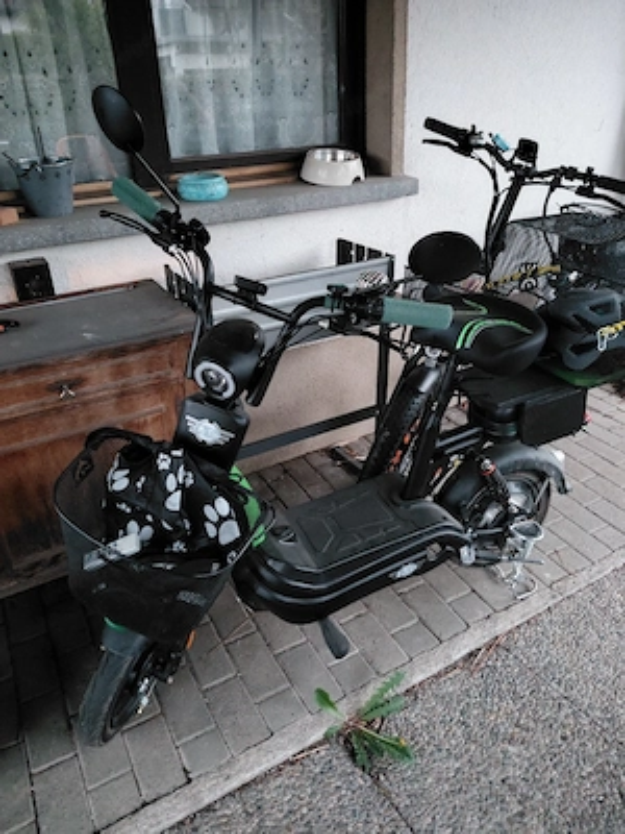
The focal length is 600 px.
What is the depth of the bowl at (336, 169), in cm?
203.5
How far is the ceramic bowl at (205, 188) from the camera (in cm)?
181.8
